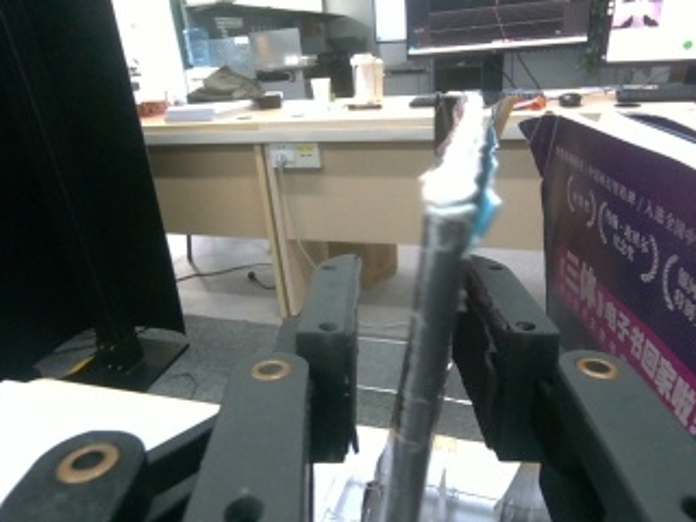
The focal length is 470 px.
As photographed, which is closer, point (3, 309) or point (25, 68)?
point (25, 68)

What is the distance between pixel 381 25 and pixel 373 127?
2.976 meters

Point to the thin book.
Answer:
(442,270)

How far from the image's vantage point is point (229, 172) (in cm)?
159.5

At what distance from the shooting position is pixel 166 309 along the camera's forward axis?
1466 millimetres

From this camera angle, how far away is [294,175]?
5.032 feet

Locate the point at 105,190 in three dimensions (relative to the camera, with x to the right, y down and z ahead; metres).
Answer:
(-0.665, -0.195, 1.319)

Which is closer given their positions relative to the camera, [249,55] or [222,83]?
[222,83]

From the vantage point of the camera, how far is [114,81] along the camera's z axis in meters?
1.176

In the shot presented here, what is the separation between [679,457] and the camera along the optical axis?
5.2cm

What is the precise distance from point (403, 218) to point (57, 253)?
1.048 meters

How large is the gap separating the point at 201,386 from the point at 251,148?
29.76 inches

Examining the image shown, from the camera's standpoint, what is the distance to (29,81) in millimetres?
1171

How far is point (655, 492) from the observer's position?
48mm

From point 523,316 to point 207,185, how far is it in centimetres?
166.8

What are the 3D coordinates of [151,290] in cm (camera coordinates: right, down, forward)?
(-59.2, 8.9, 144.6)

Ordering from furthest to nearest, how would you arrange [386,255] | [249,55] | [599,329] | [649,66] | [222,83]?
[249,55]
[386,255]
[222,83]
[649,66]
[599,329]

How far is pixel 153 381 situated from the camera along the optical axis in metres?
1.460
